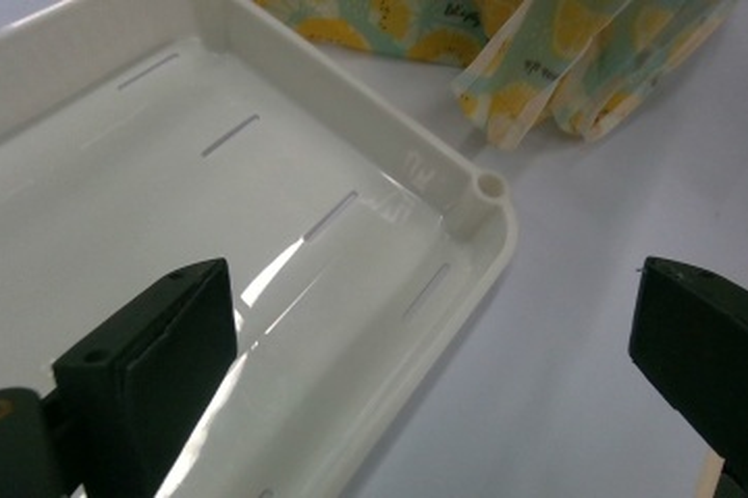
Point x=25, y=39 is 0.029 m above the work surface.
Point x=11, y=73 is 0.019 m above the work surface.
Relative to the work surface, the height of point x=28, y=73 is 0.016 m.
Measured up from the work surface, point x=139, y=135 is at 0.000 m.
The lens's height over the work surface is 0.184 m.
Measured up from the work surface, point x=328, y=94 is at 0.020 m.
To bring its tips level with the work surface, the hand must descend 0.082 m.
